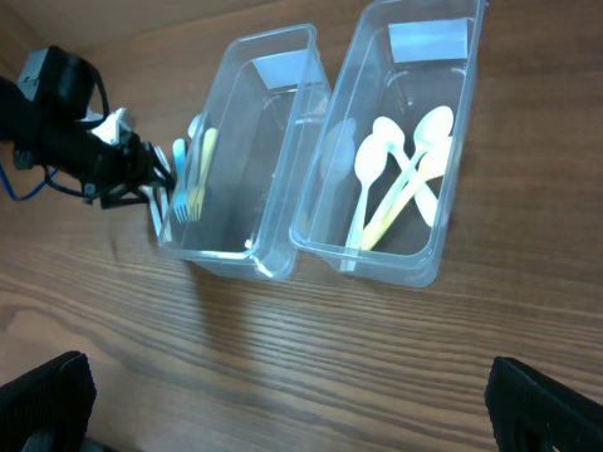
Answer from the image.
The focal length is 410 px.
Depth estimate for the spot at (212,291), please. ~502 mm.
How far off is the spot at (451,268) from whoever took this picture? ~408 mm.
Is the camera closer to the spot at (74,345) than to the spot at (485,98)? No.
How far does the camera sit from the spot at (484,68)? ~496 mm.
